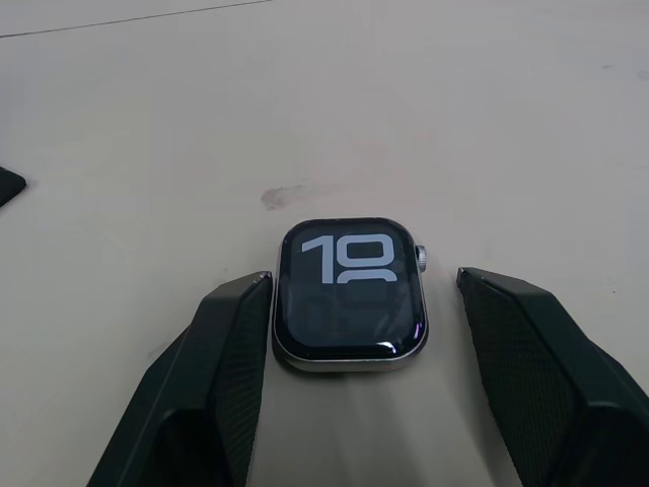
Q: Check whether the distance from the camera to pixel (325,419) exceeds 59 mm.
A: yes
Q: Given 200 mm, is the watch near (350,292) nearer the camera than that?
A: yes
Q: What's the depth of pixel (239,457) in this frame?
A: It's about 71 mm away.
